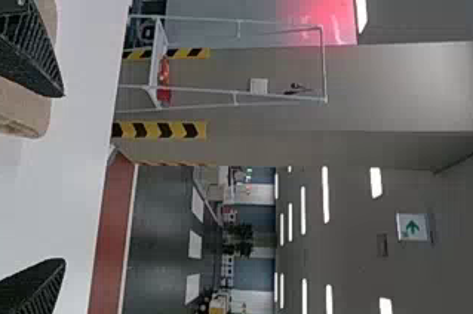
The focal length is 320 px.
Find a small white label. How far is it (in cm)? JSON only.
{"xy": [412, 228], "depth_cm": 278.0}
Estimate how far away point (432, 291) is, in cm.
278.4
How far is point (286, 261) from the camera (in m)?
11.092
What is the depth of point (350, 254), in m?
4.971
